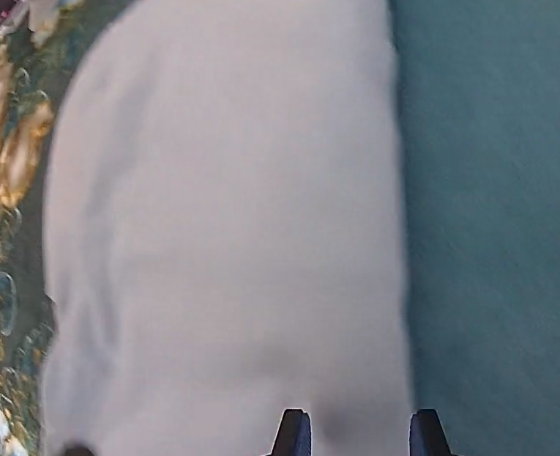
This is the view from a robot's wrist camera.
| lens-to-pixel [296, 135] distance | 16.1 centimeters |
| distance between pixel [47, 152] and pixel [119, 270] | 14.7 centimeters |
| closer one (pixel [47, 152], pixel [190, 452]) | pixel [190, 452] |
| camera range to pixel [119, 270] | 21.3 centimeters |
